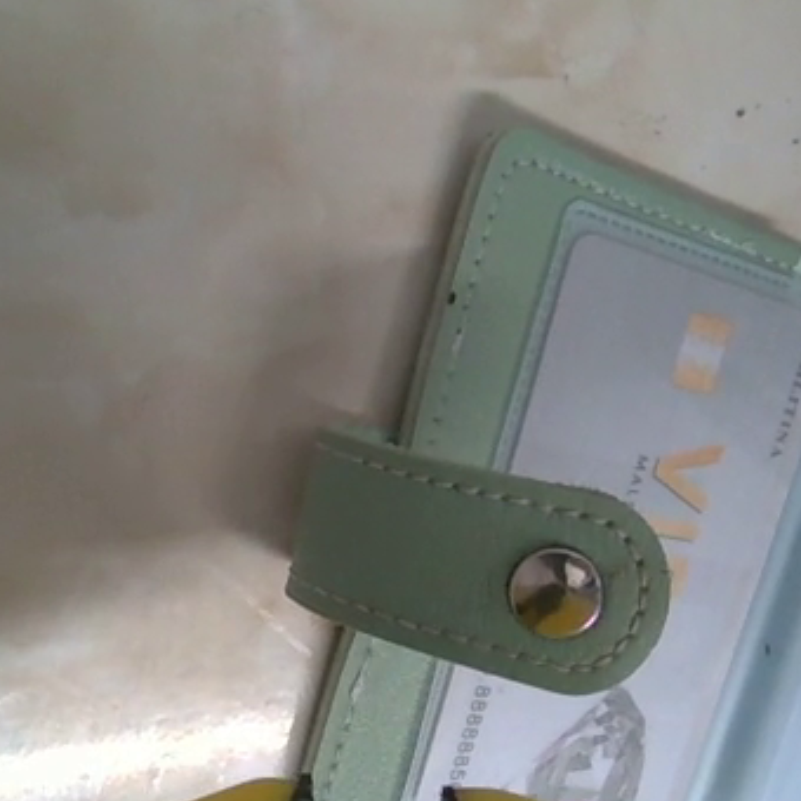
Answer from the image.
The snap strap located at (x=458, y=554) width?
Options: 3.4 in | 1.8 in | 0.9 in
0.9 in

